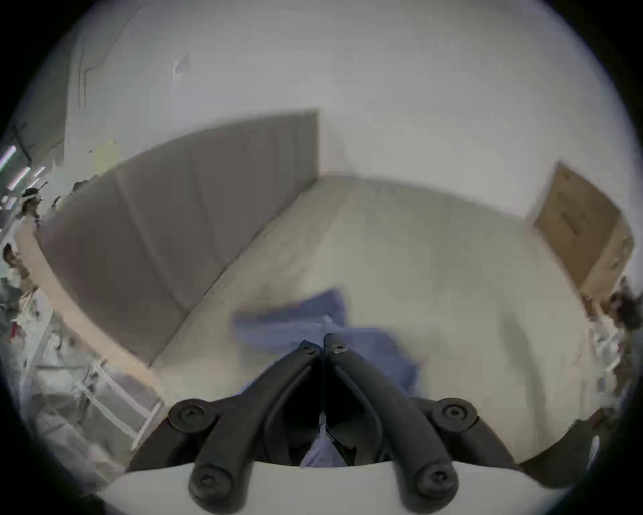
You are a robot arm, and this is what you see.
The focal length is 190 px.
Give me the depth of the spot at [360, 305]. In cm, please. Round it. 38 cm
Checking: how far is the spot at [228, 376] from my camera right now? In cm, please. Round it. 27 cm
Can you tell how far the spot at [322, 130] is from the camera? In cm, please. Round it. 89 cm
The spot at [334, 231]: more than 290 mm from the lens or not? yes
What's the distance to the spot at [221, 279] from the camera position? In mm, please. 438 mm
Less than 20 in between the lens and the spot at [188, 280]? yes
